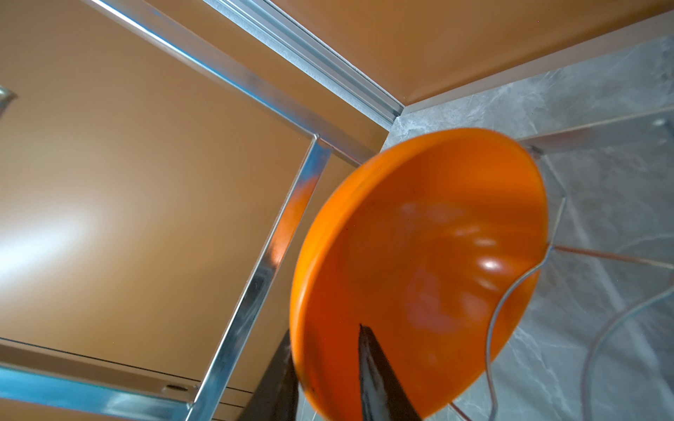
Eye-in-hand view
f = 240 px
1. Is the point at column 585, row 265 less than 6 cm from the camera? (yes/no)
No
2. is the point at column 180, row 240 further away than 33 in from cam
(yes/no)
No
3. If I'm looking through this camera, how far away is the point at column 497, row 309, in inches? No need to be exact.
Around 4 in
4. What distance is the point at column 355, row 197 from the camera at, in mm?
Around 66 mm
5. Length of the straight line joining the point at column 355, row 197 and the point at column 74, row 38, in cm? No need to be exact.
Around 53 cm
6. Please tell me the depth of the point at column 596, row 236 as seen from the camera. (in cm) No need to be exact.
Around 13 cm
